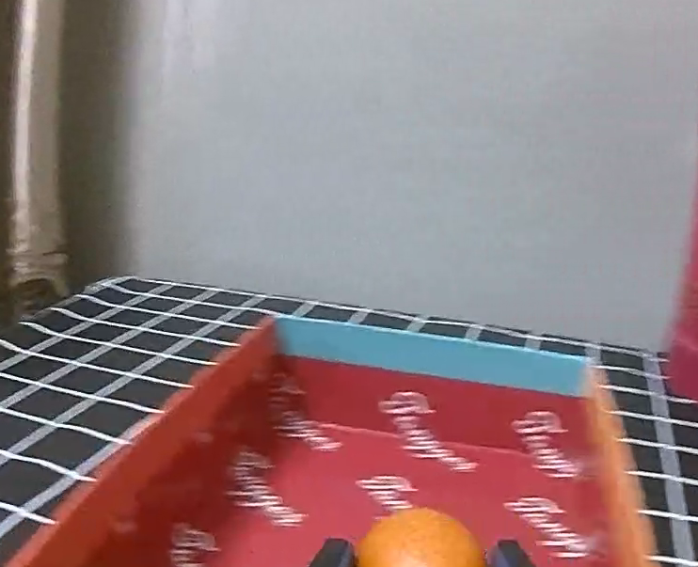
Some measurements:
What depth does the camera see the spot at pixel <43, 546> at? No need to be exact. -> 7 in
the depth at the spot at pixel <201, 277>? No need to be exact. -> 26 in
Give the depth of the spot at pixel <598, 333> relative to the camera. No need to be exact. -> 22 in
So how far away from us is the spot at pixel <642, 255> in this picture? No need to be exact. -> 21 in
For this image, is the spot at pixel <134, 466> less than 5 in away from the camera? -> nope
